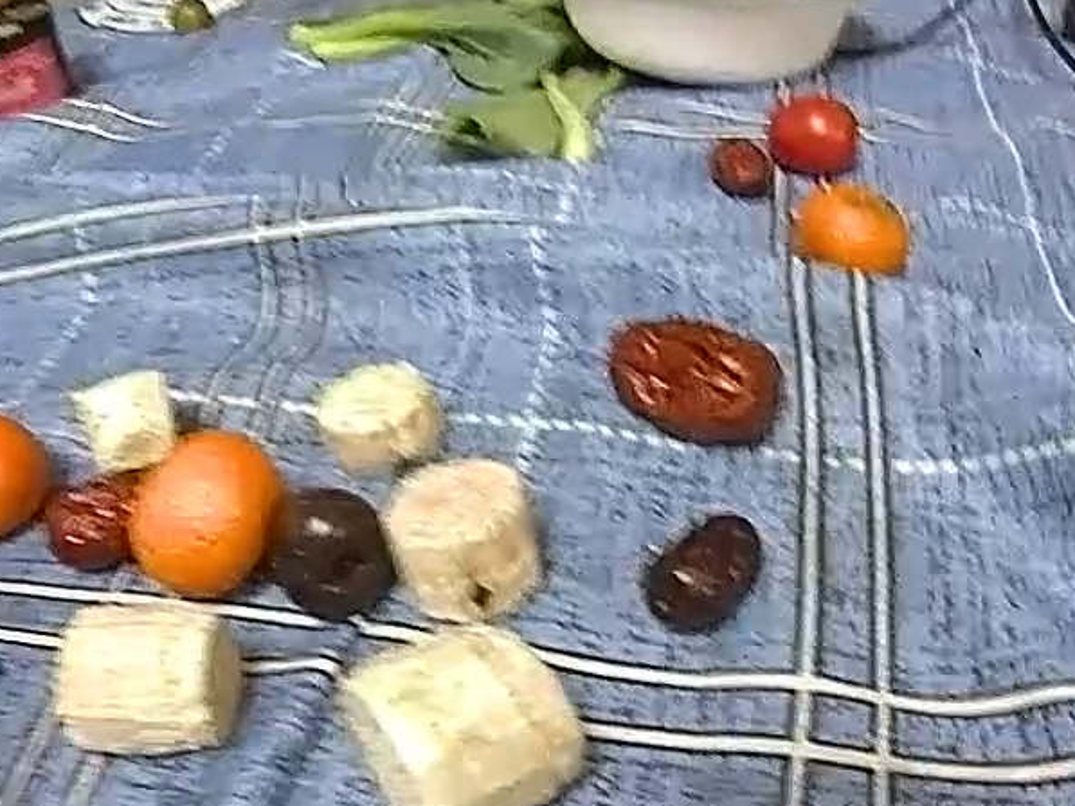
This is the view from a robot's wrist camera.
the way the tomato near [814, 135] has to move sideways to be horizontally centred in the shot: left.
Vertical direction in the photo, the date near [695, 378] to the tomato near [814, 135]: up.
